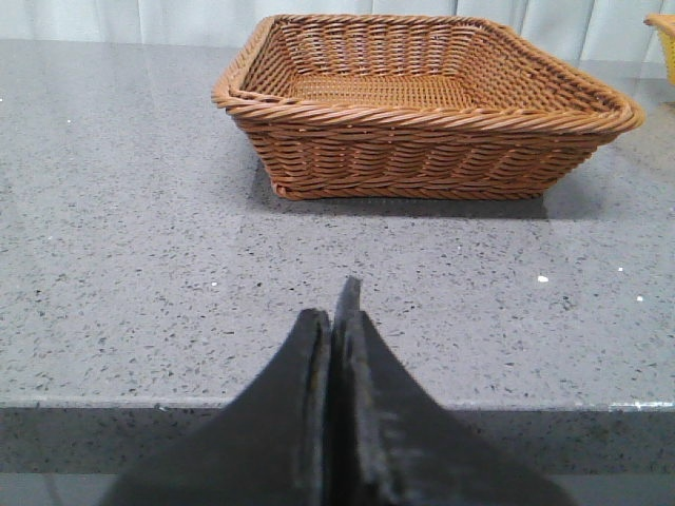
Checking the surface at 327,212 against the surface at 341,34, the farther from the camera turns out to be the surface at 341,34.
Checking the surface at 130,352 against the surface at 287,178, the farther from the camera turns out to be the surface at 287,178.
Checking the surface at 108,399 against the surface at 203,50, the farther from the camera turns out to be the surface at 203,50.
